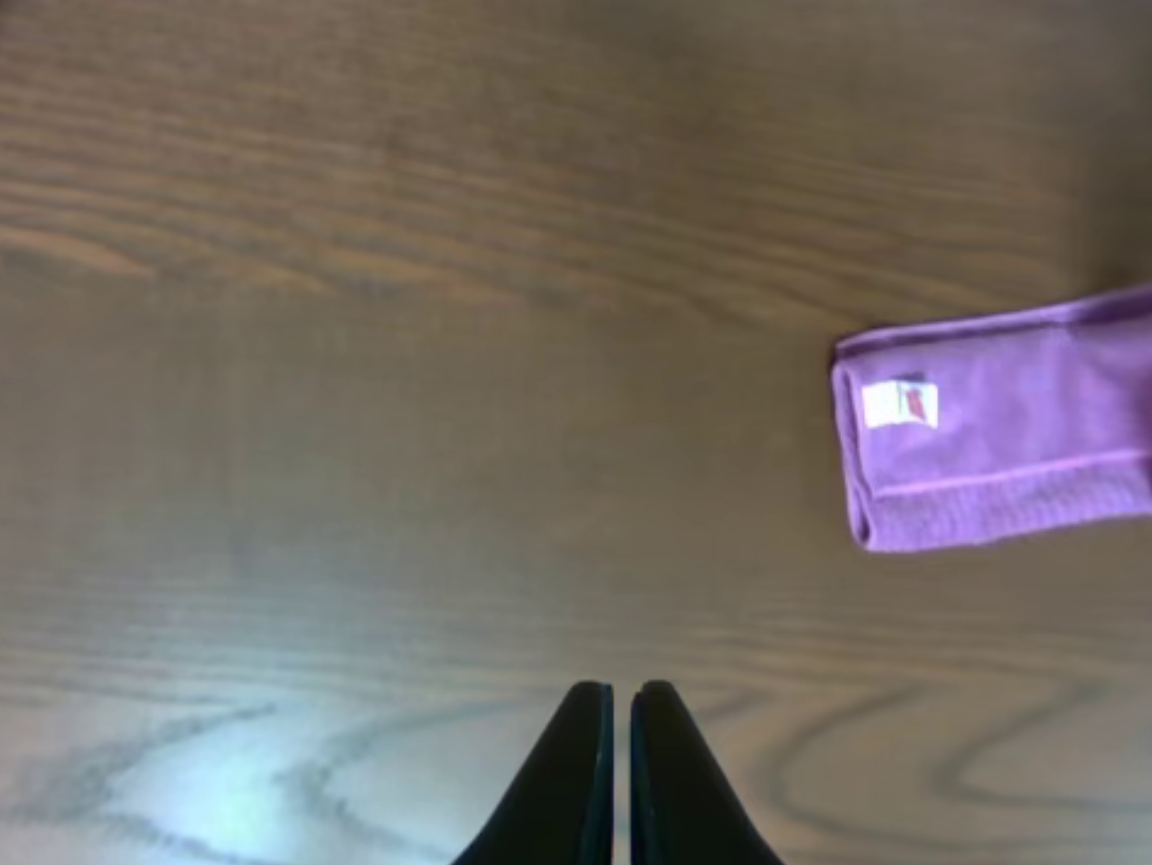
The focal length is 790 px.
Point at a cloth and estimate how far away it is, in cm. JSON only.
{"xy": [1041, 417], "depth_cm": 42.7}
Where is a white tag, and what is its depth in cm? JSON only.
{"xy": [895, 400], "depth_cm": 40.8}
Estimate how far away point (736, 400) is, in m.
0.394
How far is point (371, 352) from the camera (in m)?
0.357
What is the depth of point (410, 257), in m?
0.363
